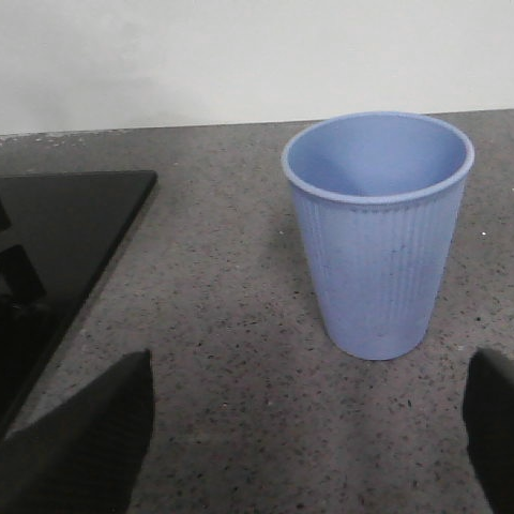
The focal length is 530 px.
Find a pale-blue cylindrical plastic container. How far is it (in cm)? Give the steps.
Pixel: (375, 177)
Opposite edges: (329, 336), (389, 112)
Span in pixels = √((389 - 329)² + (336 - 112)²) = 232 px
True span ≈ 11.6 cm
Distance from the camera = focal length · true span / span in pixels = 530 · 11.6 / 232 = 26.5 cm
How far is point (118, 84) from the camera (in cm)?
49.4
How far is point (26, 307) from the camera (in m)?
0.31
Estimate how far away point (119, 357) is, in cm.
28.5
